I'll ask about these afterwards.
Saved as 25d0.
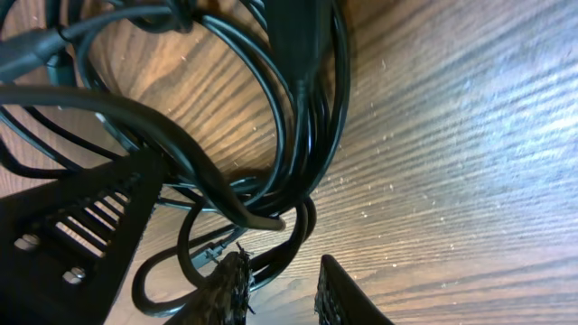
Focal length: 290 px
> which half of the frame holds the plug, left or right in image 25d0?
left
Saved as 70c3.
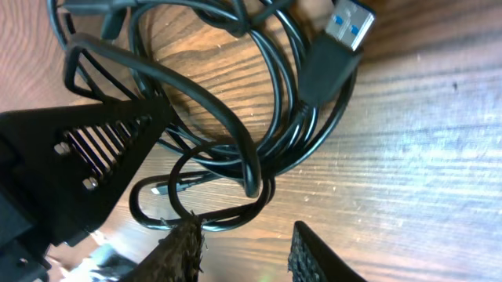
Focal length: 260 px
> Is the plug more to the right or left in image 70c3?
right
